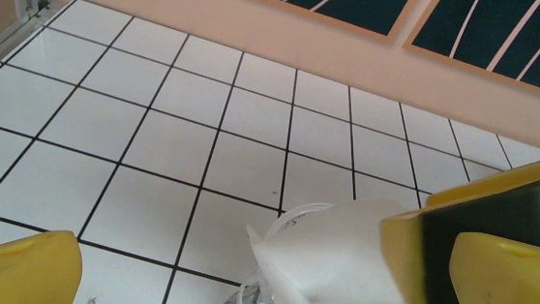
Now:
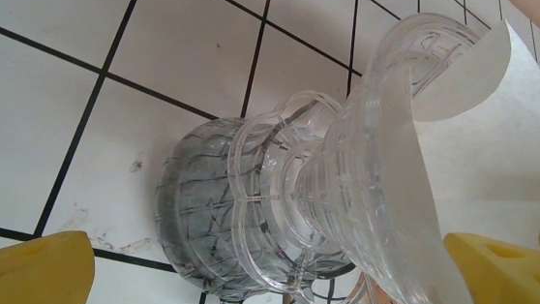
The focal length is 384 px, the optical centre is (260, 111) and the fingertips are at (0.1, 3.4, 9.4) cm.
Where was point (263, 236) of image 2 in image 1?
out of view
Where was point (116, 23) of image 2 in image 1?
[181, 234]
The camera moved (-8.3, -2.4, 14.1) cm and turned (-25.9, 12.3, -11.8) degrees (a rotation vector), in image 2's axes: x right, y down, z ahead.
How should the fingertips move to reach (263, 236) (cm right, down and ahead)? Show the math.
In image 1: out of view, so can't triangulate
Depth by eye: about 17.1 cm
Right of the camera = (x - centre x) * depth / focal length = (263 - 260) * 17.1 / 384 = 0.1 cm
Down from the camera = (y - centre y) * depth / focal length = (236 - 111) * 17.1 / 384 = 5.6 cm
Offset = (right, down, depth) - fingertips = (0.1, 5.6, 17.1) - (0.1, 3.4, 9.4) = (0.0, 2.2, 7.7) cm
Between the fingers? no
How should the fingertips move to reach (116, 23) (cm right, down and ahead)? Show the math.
In image 1: (181, 234)
Lens distortion: small
With the camera's turn undone = (181, 234) rotated by (25.9, -12.3, 11.8) degrees = (86, 30)
Parallax in x = 86 - 116 = -30 px
Pixels from centre = 86 - 260 = -174 px
Depth = (focal length * move right - pixels from centre * move ahead) / parallax = (384 * (-8.3) - (-174) * 14.1) / (-30) = (-3187.2 - (-2453.4)) / (-30) = -733.8 / (-30) = 24.5 cm
Right of the camera = (x - centre x) * depth / focal length = (116 - 260) * 24.5 / 384 = -9.2 cm
Down from the camera = (y - centre y) * depth / focal length = (23 - 111) * 24.5 / 384 = -5.6 cm
Offset = (right, down, depth) - fingertips = (-9.2, -5.6, 24.5) - (0.1, 3.4, 9.4) = (-9.3, -9.0, 15.1) cm
Between the fingers? no
